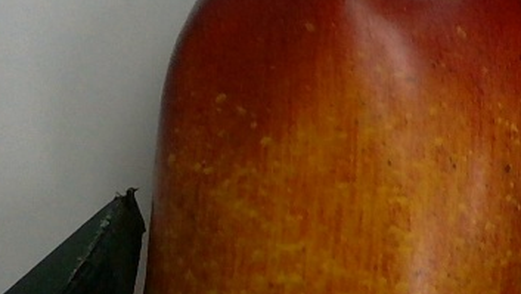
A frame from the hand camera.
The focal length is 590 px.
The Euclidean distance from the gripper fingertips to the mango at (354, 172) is 3.5 centimetres.
